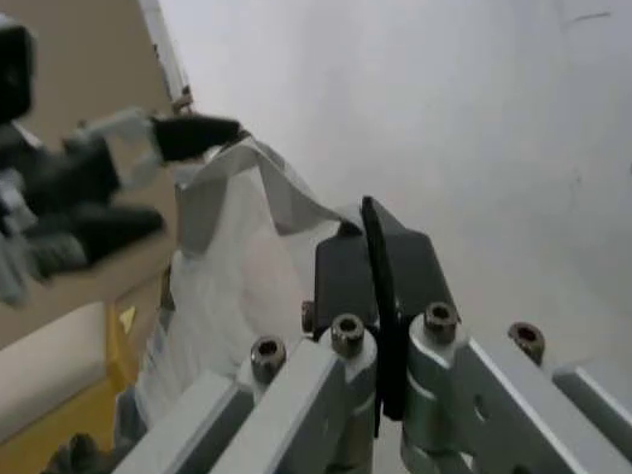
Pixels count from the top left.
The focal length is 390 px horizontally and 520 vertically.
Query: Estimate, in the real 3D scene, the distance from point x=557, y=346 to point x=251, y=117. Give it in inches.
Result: ~21.3 inches
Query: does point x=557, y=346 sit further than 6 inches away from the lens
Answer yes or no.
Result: yes
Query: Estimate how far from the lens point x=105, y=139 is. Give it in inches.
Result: ~10.2 inches
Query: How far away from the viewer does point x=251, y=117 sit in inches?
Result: ~27.7 inches
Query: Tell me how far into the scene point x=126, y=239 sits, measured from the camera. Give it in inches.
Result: ~8.3 inches
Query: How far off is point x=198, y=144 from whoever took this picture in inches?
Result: ~10.8 inches
